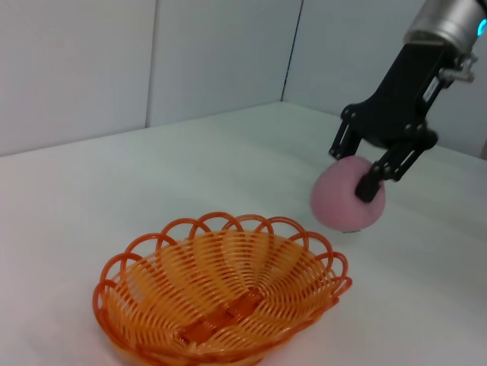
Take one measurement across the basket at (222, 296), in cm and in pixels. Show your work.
Actual size ≈ 14.8 cm
Opposite edges: (95, 289), (347, 289)
Size in pixels = 347 − 95 = 252 px
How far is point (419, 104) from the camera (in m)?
0.36
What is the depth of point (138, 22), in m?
0.54
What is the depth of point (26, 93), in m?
0.46
